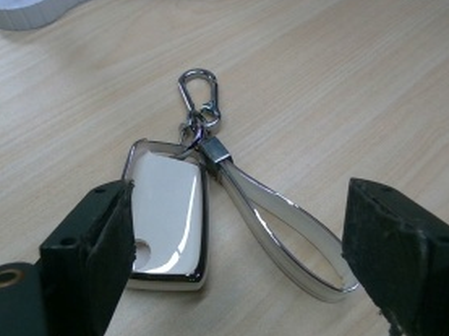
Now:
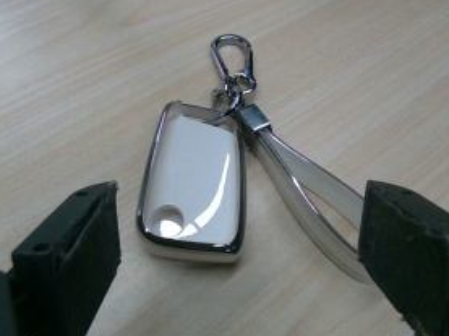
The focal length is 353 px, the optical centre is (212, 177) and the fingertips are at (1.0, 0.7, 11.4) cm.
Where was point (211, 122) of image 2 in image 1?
[177, 156]
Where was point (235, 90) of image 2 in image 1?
[198, 124]
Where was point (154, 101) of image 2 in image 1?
[126, 138]
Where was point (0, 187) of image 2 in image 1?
out of view
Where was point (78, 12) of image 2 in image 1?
[56, 58]
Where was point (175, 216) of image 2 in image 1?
[145, 250]
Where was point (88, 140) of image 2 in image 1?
[65, 180]
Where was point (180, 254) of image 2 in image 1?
[149, 285]
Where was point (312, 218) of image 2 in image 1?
[272, 244]
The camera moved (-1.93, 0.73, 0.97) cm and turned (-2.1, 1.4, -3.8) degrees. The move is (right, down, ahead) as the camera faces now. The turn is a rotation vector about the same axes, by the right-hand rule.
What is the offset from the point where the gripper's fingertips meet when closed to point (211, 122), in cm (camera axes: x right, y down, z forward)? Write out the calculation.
Match in image 1: (177, 156)
Lens distortion: small
Without the rotation = (177, 156) rotated by (2.1, -1.4, 3.8) degrees = (170, 140)
Shift in x = 170 - 211 = -41 px
Pixels from centre = 170 - 212 = -42 px
Depth = (focal length * move right - pixels from centre * move ahead) / shift = (353 * (-1.93) - (-42) * 0.97) / (-41) = (-681.29 - (-40.74)) / (-41) = -640.55 / (-41) = 15.6 cm
Right of the camera = (x - centre x) * depth / focal length = (211 - 212) * 15.6 / 353 = 0.0 cm
Down from the camera = (y - centre y) * depth / focal length = (122 - 177) * 15.6 / 353 = -2.4 cm
Offset = (right, down, depth) - fingertips = (0.0, -2.4, 15.6) - (1.0, 0.7, 11.4) = (-1.0, -3.1, 4.2) cm
Between the fingers? no
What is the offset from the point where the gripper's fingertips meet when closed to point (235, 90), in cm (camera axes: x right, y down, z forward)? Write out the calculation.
Match in image 1: (198, 124)
Lens distortion: small
Without the rotation = (198, 124) rotated by (2.1, -1.4, 3.8) degrees = (193, 110)
Shift in x = 193 - 235 = -42 px
Pixels from centre = 193 - 212 = -19 px
Depth = (focal length * move right - pixels from centre * move ahead) / shift = (353 * (-1.93) - (-19) * 0.97) / (-42) = (-681.29 - (-18.43)) / (-42) = -662.86 / (-42) = 15.8 cm
Right of the camera = (x - centre x) * depth / focal length = (235 - 212) * 15.8 / 353 = 1.0 cm
Down from the camera = (y - centre y) * depth / focal length = (90 - 177) * 15.8 / 353 = -3.9 cm
Offset = (right, down, depth) - fingertips = (1.0, -3.9, 15.8) - (1.0, 0.7, 11.4) = (0.0, -4.6, 4.4) cm
Between the fingers? no
